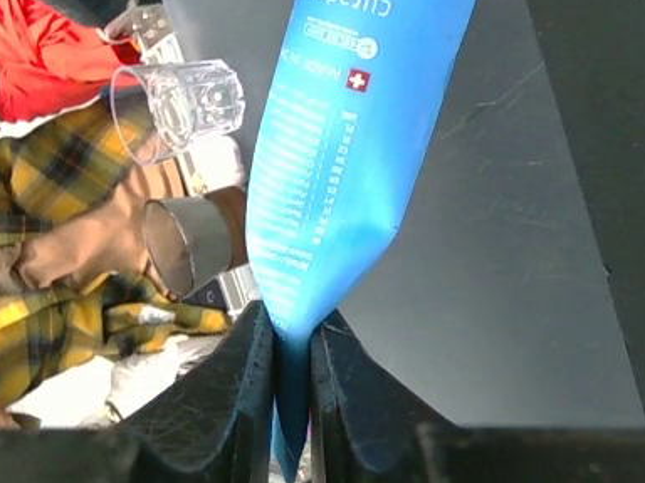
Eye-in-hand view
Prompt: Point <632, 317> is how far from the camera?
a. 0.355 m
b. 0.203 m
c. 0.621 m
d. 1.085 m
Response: a

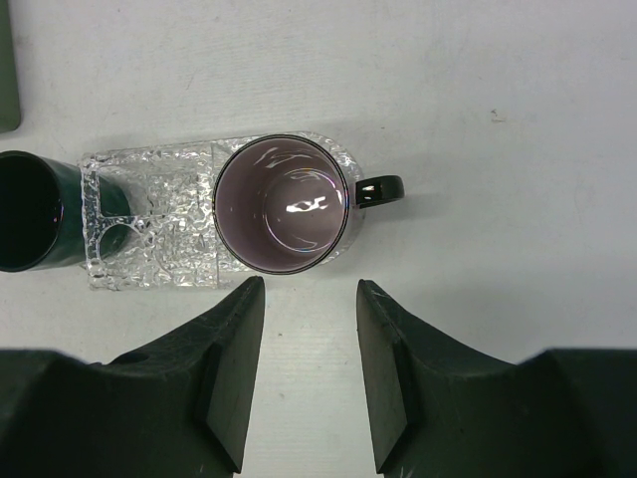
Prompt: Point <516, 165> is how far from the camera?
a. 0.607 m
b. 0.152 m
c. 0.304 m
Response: c

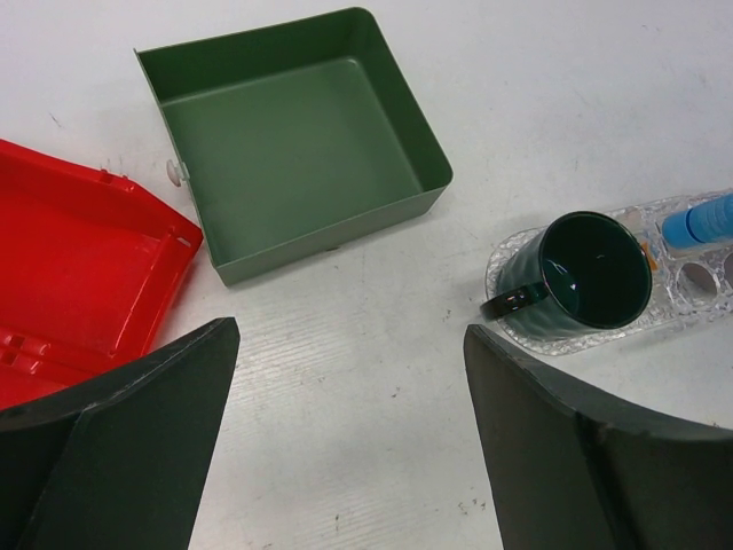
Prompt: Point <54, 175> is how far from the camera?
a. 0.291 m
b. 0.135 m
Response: a

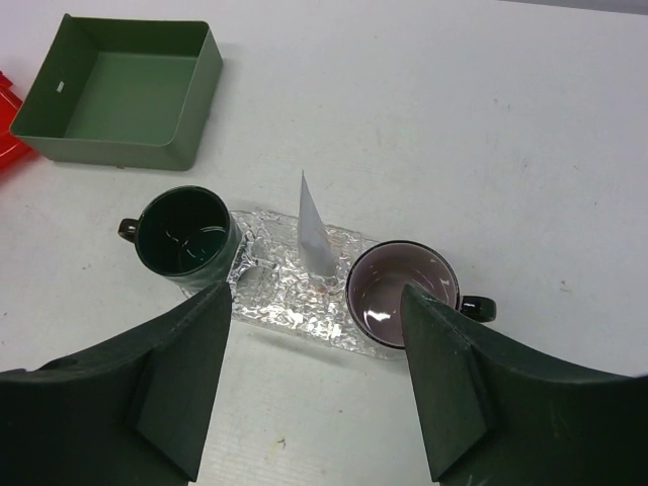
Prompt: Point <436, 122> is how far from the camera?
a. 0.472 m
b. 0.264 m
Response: a

